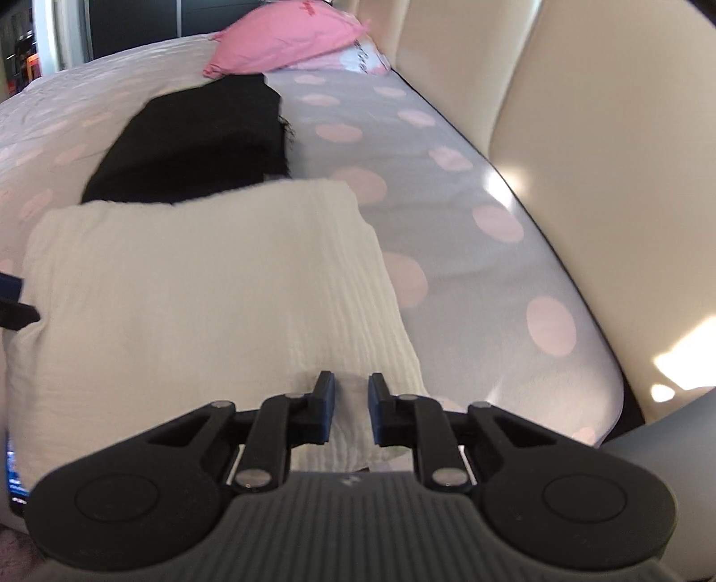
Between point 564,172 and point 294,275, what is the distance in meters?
0.366

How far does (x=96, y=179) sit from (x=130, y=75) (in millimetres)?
806

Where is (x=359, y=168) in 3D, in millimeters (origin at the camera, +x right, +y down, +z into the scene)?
(8, -178, 424)

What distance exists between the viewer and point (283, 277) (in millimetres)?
196

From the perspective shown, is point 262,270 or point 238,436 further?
point 262,270

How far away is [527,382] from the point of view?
0.274 meters

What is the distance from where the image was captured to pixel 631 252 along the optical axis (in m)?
0.266

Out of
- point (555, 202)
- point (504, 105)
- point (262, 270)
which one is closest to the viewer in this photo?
point (262, 270)

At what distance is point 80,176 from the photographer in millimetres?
365

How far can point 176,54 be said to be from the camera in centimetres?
80.3

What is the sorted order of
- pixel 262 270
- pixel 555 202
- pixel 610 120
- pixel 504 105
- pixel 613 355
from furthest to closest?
pixel 504 105
pixel 555 202
pixel 613 355
pixel 610 120
pixel 262 270

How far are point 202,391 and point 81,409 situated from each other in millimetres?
84

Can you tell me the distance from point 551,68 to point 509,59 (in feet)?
0.309

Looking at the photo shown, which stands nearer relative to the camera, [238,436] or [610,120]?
[238,436]

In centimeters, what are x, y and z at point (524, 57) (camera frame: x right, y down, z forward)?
(24.4, -34.9, 33.6)

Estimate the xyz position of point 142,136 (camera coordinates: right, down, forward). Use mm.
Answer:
(-241, -190, 295)

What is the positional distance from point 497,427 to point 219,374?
138mm

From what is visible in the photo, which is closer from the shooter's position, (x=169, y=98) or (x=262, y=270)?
(x=262, y=270)

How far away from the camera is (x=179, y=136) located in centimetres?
28.6

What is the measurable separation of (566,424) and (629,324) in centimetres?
14.2

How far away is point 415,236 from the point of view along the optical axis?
14.13 inches

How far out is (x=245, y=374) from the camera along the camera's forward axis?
0.538 feet

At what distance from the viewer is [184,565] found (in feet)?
0.104
